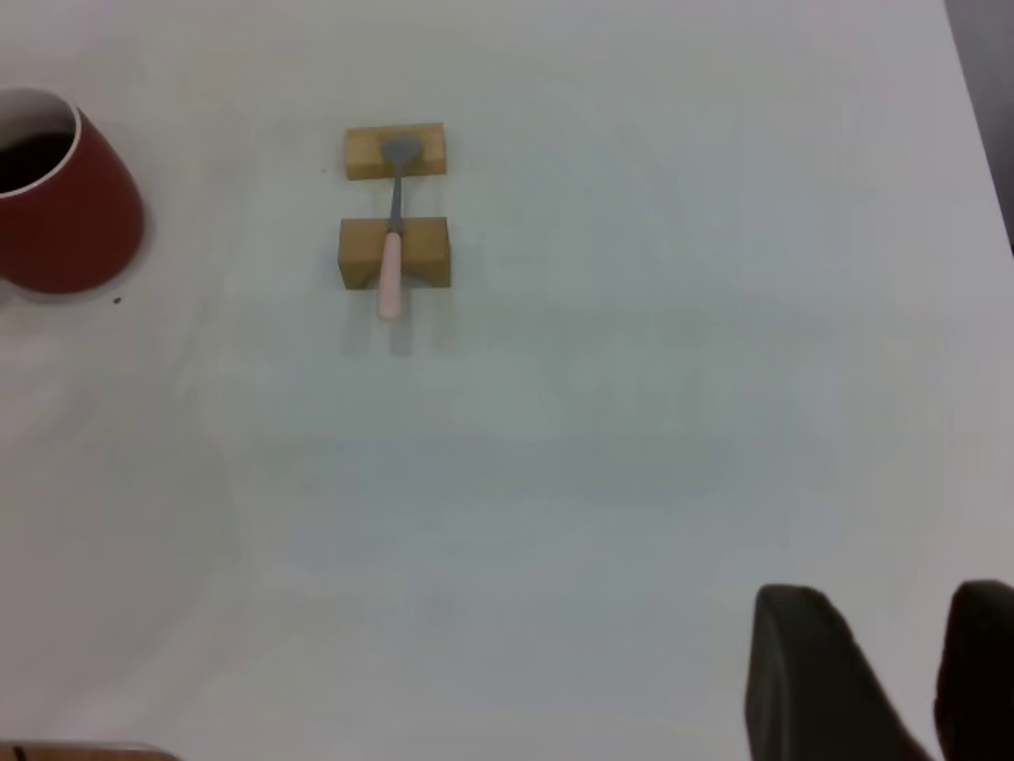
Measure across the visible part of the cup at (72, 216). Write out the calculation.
Real size: about 10.5 cm
Opposite edges: (72, 103), (72, 292)
Size in the image = 292 - 103 = 189 px
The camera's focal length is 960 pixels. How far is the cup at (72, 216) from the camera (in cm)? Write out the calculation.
Distance from the camera = focal length * real size / size in the image = 960 * 10.5 / 189 = 53.3 cm
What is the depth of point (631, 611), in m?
0.47
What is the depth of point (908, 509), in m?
0.50
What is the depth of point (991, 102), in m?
0.86
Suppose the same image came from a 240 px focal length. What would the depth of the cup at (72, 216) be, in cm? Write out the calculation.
Distance from the camera = focal length * real size / size in the image = 240 * 10.5 / 189 = 13.3 cm
